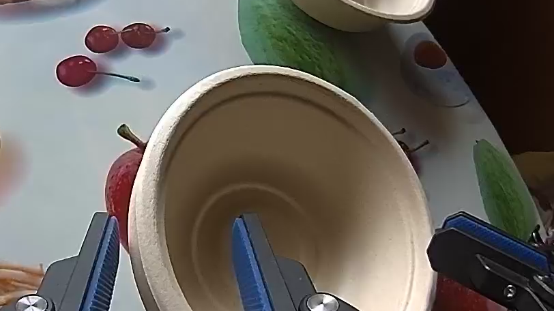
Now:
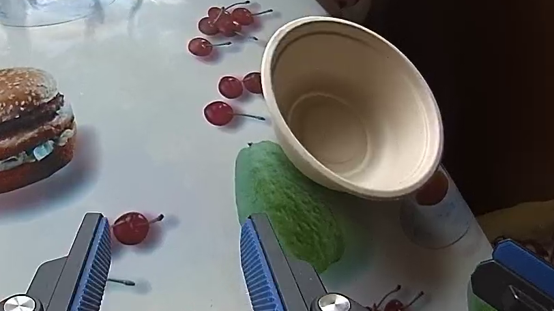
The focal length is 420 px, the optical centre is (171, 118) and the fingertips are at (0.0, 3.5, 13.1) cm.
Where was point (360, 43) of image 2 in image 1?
out of view
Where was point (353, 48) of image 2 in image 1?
out of view
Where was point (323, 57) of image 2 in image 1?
out of view
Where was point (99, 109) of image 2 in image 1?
out of view
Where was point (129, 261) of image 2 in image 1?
[136, 61]
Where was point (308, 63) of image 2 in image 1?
out of view
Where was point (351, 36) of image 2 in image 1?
out of view
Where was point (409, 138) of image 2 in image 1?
out of view
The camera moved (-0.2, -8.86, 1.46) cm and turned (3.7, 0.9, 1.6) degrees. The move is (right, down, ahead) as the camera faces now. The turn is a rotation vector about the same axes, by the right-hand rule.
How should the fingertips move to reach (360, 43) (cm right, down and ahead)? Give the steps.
Same point in image 1: out of view, so can't triangulate
Depth by eye ≈ 27.1 cm
Right of the camera ≈ 13.3 cm
Down from the camera ≈ -5.2 cm
From the fingertips = (right, down, depth) − fingertips = (13.3, -5.2, 27.1) − (0.0, 3.5, 13.1) = (13.3, -8.7, 14.0) cm
Is that point where the fingertips would close? no
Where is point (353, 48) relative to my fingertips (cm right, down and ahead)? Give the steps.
Same point in image 1: out of view, so can't triangulate
Depth by eye ≈ 27.3 cm
Right of the camera ≈ 12.7 cm
Down from the camera ≈ -4.9 cm
From the fingertips = (right, down, depth) − fingertips = (12.7, -4.9, 27.3) − (0.0, 3.5, 13.1) = (12.7, -8.4, 14.2) cm
Is that point where the fingertips would close? no
